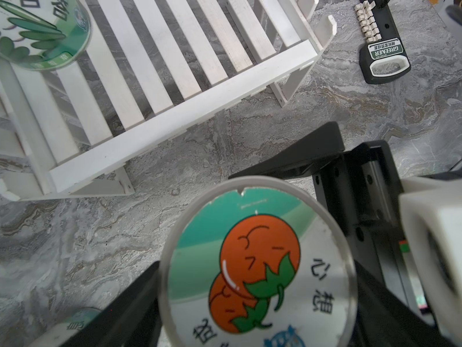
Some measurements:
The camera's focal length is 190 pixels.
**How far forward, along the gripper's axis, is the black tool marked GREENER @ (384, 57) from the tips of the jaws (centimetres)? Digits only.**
35.3

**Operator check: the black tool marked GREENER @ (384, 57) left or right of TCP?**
right

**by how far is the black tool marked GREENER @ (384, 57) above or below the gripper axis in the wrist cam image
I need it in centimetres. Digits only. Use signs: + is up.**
9.0

